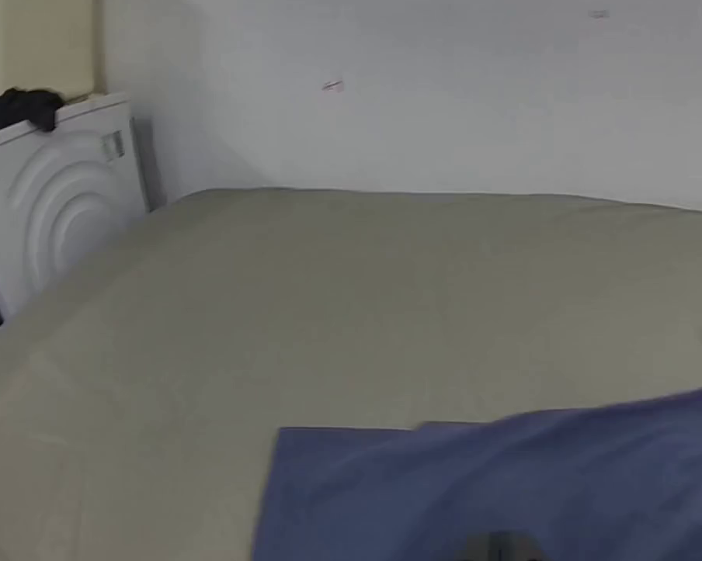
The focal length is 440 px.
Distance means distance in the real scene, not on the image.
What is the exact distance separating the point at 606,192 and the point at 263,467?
1.032 metres

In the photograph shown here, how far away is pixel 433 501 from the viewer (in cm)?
27.1

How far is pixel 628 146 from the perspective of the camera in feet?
2.994

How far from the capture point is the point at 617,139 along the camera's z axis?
917mm

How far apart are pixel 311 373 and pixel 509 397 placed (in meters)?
0.192

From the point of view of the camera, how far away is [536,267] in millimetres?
587

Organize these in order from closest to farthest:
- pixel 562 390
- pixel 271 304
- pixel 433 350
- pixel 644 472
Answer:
pixel 644 472 < pixel 562 390 < pixel 433 350 < pixel 271 304

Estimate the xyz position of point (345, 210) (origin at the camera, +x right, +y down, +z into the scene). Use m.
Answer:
(-0.016, -0.145, 0.931)

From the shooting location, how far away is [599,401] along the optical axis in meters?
0.326

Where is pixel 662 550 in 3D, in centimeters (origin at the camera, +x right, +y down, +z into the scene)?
(18.4, 17.0, 18.8)

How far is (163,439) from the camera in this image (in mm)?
374

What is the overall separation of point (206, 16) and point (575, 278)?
47.67 inches

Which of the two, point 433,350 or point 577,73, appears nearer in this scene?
point 433,350

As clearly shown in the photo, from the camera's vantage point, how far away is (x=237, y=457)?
342mm

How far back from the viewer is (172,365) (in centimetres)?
47.9

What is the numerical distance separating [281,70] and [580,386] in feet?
3.617

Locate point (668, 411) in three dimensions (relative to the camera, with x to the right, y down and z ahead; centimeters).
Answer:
(26.0, 10.6, 28.5)

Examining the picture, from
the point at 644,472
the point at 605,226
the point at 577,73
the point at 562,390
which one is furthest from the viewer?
the point at 577,73

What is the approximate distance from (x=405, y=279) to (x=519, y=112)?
65.1 centimetres

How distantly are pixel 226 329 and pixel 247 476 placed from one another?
239 mm

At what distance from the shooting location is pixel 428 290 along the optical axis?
21.87 inches

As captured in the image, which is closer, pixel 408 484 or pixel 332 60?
pixel 408 484

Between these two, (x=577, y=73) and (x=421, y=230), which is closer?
(x=421, y=230)
